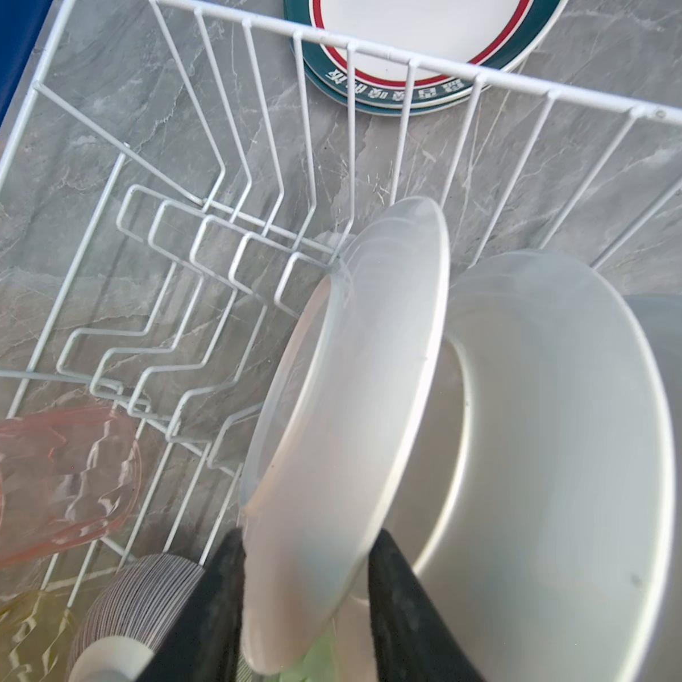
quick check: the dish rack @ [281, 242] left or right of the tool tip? left
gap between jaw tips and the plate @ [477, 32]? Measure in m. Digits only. 0.294
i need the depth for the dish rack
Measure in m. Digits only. 0.273
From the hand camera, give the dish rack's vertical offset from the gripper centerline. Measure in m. up 0.020
